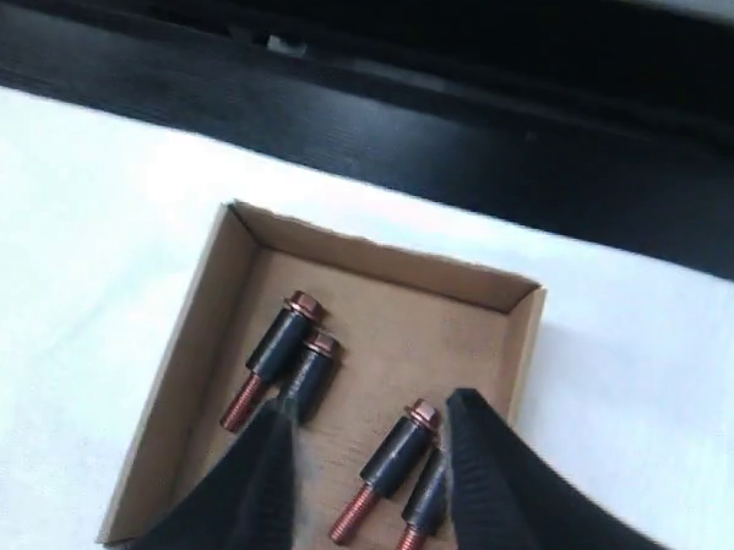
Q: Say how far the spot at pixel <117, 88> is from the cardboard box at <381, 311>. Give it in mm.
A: 186 mm.
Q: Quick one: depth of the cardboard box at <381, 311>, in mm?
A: 301 mm.
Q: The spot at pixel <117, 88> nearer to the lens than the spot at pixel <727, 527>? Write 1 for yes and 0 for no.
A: 0
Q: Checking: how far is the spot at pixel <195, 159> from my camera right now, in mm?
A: 314 mm.
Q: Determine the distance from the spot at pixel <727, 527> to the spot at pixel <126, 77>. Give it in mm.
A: 367 mm.
